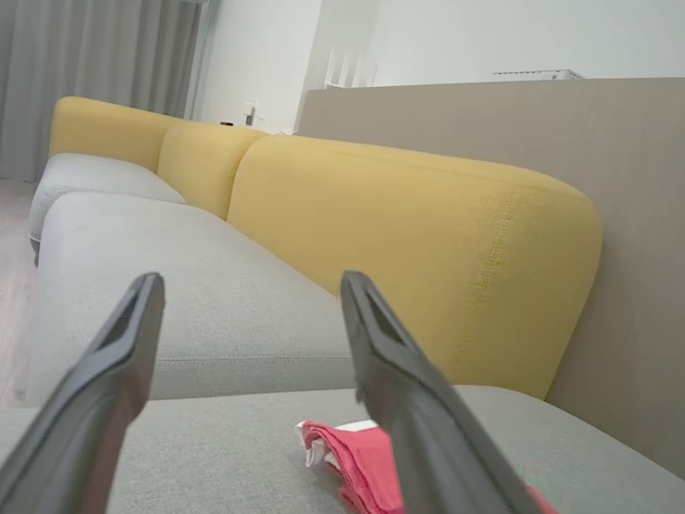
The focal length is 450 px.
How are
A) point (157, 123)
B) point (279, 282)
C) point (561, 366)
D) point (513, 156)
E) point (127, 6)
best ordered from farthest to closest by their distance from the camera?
point (127, 6) > point (157, 123) > point (513, 156) > point (561, 366) > point (279, 282)

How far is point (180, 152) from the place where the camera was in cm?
214.8

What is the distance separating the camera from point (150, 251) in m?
0.823

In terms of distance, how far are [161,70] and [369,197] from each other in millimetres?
2886

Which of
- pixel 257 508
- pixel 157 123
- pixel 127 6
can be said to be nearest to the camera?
pixel 257 508

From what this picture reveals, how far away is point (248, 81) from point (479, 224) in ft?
6.363

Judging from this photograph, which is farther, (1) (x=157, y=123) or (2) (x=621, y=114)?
(1) (x=157, y=123)

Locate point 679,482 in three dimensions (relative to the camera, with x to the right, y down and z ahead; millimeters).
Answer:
(364, 246, 560)

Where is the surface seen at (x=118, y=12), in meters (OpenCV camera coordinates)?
(-1.548, -1.730, 2.899)

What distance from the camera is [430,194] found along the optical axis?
87.3 cm

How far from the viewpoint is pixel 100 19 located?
9.334 feet

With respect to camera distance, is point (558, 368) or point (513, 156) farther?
point (513, 156)

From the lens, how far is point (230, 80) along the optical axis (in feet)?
8.456

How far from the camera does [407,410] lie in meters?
0.074

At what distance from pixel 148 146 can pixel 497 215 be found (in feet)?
7.347

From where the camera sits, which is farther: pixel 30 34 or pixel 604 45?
pixel 30 34

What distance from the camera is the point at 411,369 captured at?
7.7 cm

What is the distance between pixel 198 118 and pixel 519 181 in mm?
2734

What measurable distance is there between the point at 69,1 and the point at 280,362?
3290mm

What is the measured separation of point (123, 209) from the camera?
3.700ft

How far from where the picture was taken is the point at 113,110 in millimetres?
2373

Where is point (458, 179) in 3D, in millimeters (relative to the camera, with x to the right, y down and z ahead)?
(199, -137, 852)

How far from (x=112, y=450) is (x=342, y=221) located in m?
0.996
